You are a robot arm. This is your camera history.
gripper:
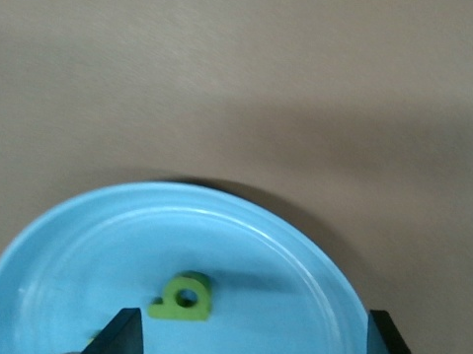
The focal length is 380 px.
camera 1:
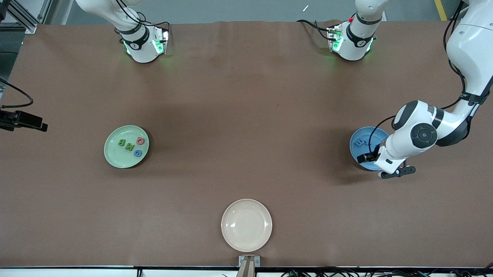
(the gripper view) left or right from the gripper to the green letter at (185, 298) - left
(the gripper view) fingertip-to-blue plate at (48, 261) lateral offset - left: 4.2 inches
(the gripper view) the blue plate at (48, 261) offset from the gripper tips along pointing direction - 1.2 inches
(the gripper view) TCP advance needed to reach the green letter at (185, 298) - 1.4 inches
